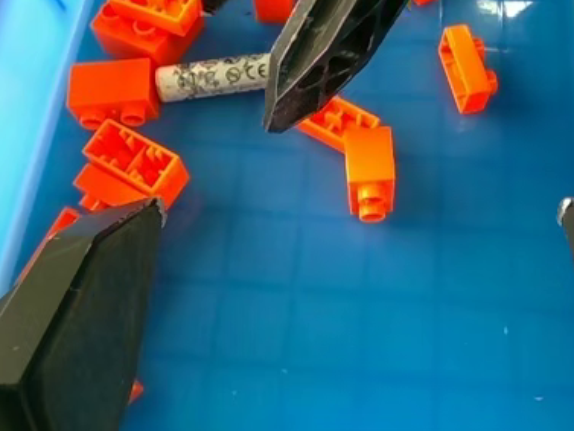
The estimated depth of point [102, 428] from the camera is 8 cm.
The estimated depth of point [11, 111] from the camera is 20 cm.
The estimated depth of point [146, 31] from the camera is 22 cm.
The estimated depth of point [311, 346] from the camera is 19 cm.
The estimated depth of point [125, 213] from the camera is 9 cm.
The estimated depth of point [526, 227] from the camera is 20 cm.
